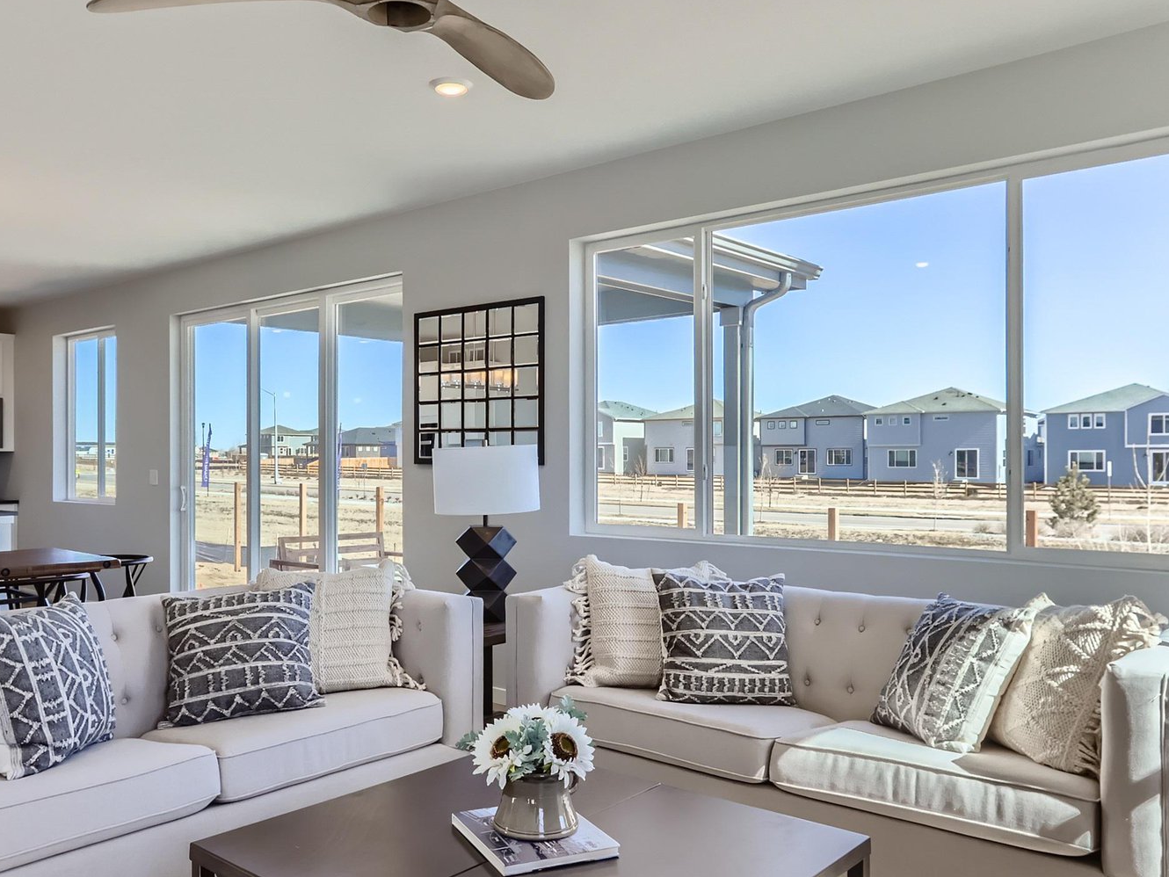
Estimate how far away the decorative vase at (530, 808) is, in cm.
208.6
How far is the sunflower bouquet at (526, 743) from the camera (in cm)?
206.8
